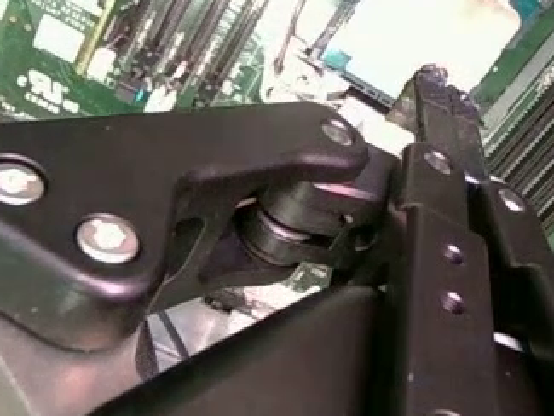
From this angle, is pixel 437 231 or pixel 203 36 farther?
pixel 203 36

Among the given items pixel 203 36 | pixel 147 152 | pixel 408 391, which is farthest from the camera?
pixel 203 36

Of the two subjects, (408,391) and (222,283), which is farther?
(222,283)

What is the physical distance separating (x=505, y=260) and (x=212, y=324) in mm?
214

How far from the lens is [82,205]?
76 mm

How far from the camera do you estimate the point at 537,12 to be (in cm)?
18.7

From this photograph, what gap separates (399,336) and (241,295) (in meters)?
0.205

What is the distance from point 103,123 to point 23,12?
150 mm

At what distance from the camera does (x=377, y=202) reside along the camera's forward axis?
11.1cm

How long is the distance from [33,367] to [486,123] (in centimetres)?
17.5

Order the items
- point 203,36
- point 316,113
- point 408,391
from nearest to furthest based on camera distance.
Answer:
point 408,391, point 316,113, point 203,36

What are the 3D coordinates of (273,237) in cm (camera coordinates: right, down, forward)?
(0.0, 0.5, 11.1)

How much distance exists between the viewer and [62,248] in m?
0.070

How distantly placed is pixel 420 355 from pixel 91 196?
0.129ft

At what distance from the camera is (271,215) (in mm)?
110

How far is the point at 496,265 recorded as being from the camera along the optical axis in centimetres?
10.5

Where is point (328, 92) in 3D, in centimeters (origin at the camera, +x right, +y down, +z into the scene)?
(1.6, -3.6, 21.3)

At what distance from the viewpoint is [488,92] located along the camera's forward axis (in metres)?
0.206

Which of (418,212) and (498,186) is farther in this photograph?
(498,186)

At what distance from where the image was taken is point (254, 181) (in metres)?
0.099

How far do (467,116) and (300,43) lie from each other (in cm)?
7.6

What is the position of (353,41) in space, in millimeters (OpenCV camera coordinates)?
(23, -49, 197)

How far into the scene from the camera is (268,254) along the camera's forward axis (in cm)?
11.2
